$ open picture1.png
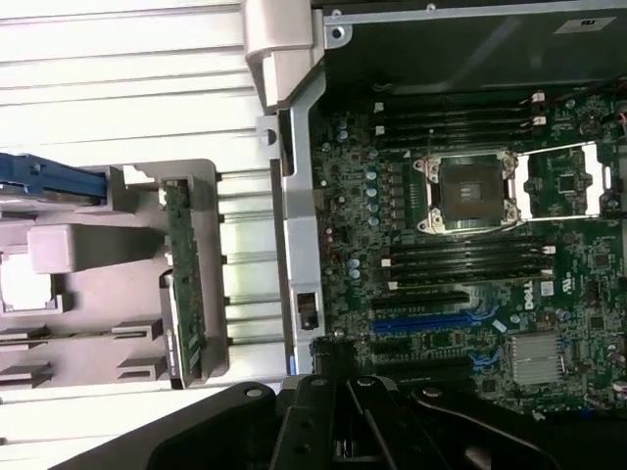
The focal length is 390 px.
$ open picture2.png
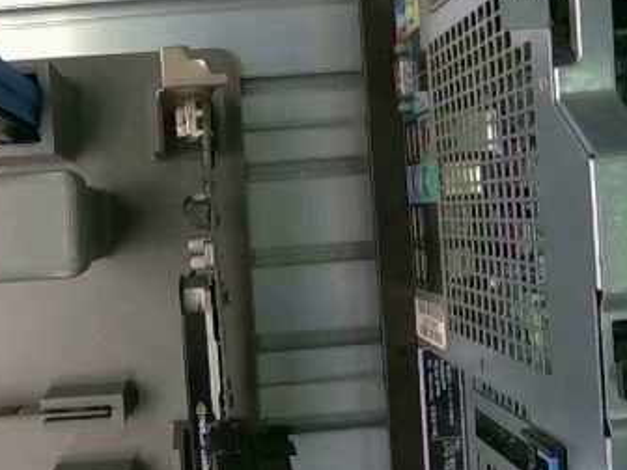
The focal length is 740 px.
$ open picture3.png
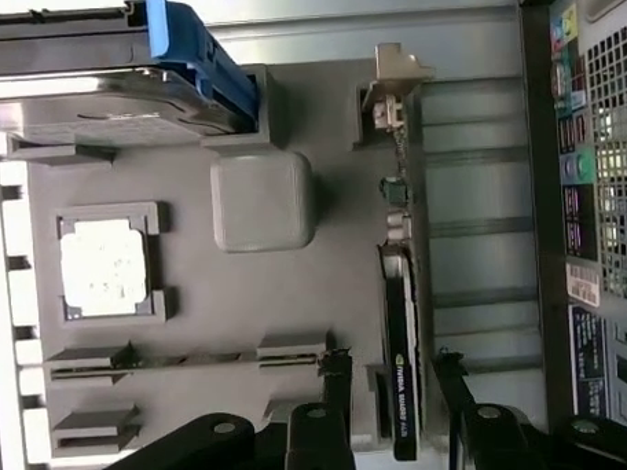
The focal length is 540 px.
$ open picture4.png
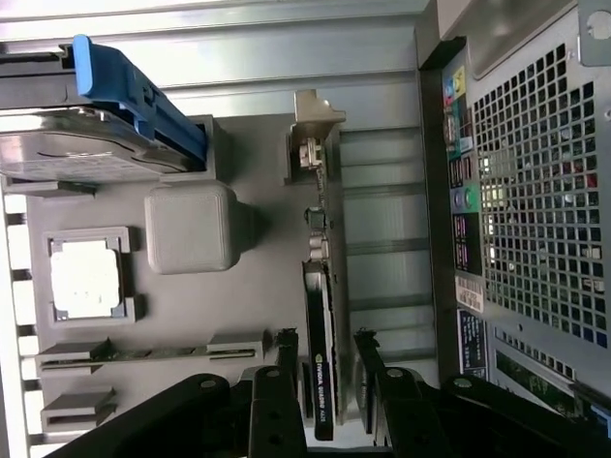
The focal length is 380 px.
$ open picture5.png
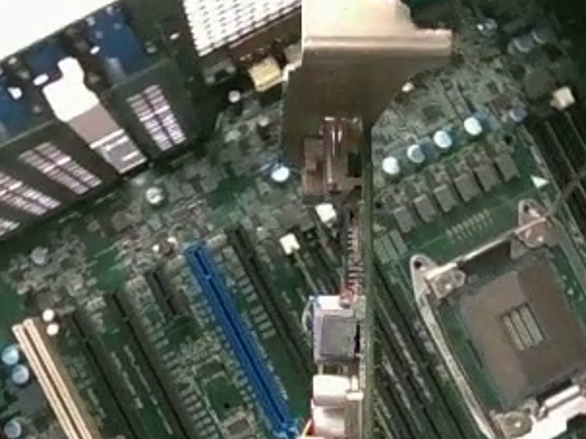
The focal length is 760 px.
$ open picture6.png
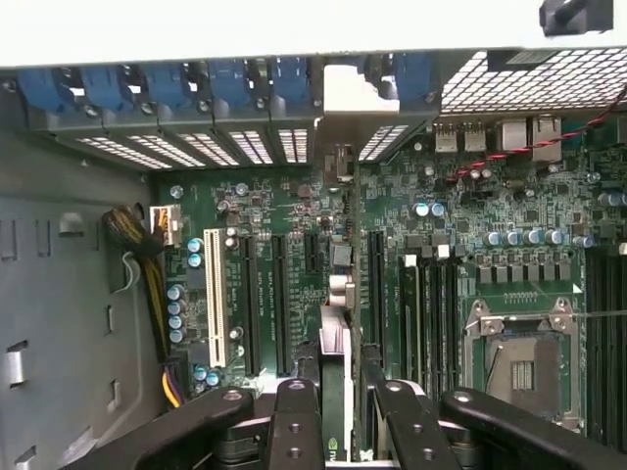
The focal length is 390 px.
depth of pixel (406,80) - 5 in
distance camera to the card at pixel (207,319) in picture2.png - 10 in
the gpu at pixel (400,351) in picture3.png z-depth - 9 in
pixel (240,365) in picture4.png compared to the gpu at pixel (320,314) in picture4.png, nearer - The gpu at pixel (320,314) in picture4.png
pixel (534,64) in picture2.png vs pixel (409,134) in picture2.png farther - Pixel (409,134) in picture2.png
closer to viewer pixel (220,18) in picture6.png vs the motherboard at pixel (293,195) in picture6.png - Pixel (220,18) in picture6.png
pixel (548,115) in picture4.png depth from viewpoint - 6 in
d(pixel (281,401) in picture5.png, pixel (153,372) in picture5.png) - 2 in
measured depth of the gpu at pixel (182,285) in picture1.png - 12 in
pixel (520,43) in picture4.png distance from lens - 7 in
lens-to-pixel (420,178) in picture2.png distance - 12 in
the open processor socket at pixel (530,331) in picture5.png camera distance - 13 in
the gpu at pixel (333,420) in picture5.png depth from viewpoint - 6 in
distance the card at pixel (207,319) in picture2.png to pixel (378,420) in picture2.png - 5 in
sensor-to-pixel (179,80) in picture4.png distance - 11 in
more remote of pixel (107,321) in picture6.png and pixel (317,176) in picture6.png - Pixel (317,176) in picture6.png
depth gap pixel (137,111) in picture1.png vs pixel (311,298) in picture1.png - 6 in
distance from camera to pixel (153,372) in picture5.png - 13 in
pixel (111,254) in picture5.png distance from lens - 13 in
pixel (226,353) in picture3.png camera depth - 12 in
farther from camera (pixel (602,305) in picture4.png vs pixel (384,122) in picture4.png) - Pixel (384,122) in picture4.png
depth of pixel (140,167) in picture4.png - 8 in
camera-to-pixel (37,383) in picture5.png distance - 13 in
